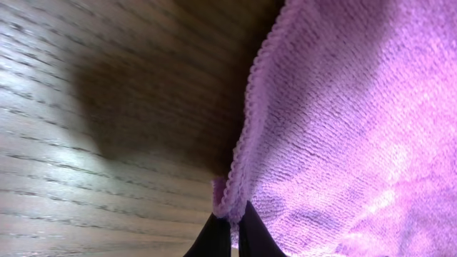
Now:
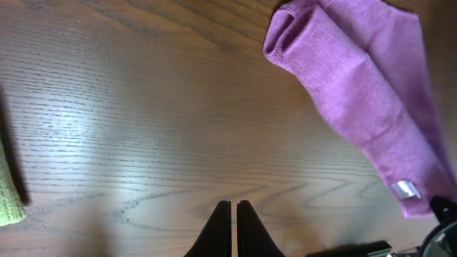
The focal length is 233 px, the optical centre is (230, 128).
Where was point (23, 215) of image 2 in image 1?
out of view
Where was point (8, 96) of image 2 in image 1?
out of view
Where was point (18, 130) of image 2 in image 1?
out of view
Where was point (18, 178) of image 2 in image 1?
out of view
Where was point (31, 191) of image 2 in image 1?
out of view
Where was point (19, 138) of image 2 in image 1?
out of view
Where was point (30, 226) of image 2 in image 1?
out of view
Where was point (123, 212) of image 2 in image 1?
out of view
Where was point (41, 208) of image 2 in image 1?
out of view
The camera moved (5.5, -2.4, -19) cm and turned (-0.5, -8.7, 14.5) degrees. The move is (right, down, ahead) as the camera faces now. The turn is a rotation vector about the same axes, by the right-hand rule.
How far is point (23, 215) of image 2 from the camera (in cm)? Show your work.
Match in image 1: out of view, so can't triangulate
Depth ≈ 22.7 cm
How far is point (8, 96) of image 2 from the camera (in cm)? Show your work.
Match in image 1: out of view, so can't triangulate
Depth ≈ 19.4 cm
